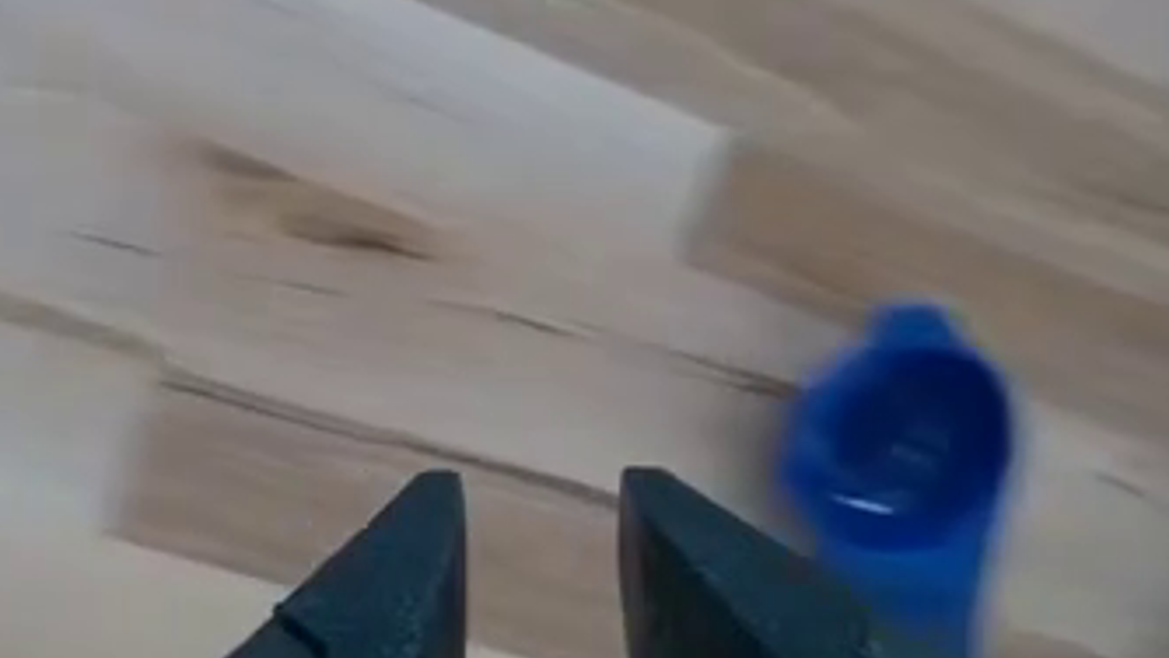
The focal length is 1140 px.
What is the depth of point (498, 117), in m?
0.251
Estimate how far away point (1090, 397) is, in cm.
28.6
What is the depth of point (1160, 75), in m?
0.277
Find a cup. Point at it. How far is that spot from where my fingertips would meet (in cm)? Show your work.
Where the fingertips would meet: pixel (556, 517), depth ≈ 10.9 cm
Cup: pixel (897, 439), depth ≈ 26.2 cm
Ahead = object depth − fingertip depth = 26.2 − 10.9 = 15.3 cm
Right of the fingertips ≈ 9.4 cm
Down from the fingertips ≈ 0.8 cm
Straight-line distance = √(ahead² + right² + down²) = √(15.3² + 9.4² + 0.8²) = 18.0 cm
